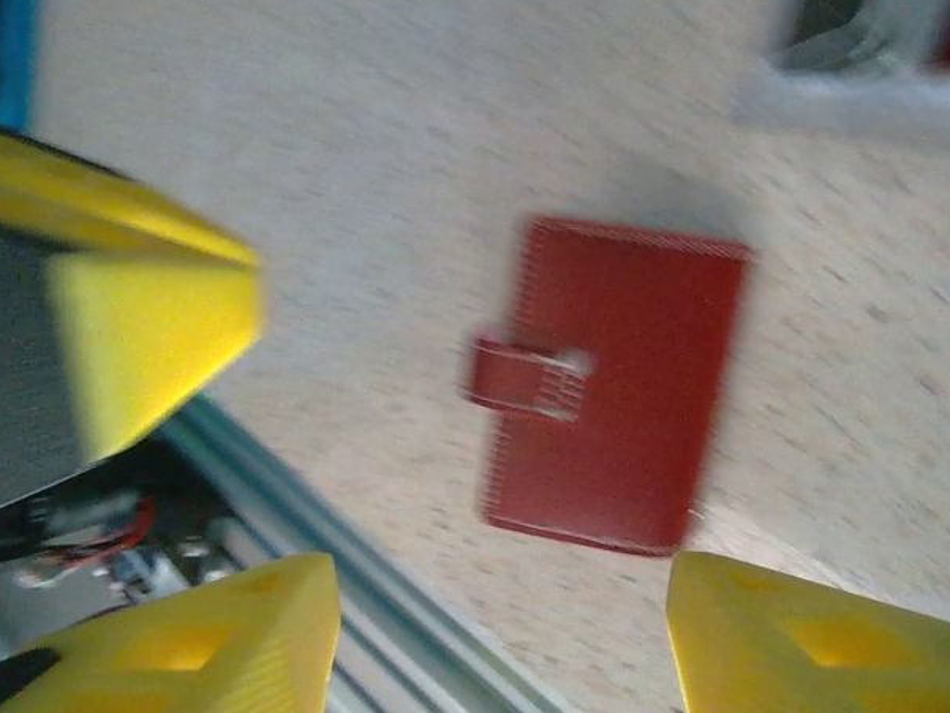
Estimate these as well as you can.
[request] Compute the lateral displacement of the wallet from the center of the fingertips. Reply in plain English.
[reply] 3.1 centimetres to the right.
[request] What is the depth gap between the gripper fingertips and the wallet, along the approach direction only? Reply in plain English.
[reply] Roughly 10.2 centimetres.
